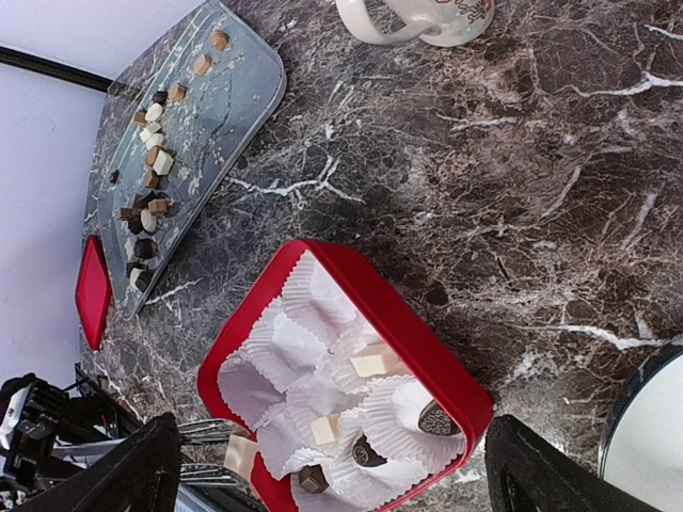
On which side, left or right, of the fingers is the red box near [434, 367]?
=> My answer: right.
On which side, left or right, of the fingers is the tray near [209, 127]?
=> My answer: left.
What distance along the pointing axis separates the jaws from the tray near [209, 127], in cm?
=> 37.6 cm in the pointing direction.
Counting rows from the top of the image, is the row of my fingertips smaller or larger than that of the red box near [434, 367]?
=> The row number is larger for the fingertips.
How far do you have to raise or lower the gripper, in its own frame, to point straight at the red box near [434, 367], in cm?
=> The gripper should go 5.7 cm down.
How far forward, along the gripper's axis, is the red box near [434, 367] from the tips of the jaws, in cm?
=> Approx. 9.1 cm.
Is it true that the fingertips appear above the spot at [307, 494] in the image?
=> Yes.
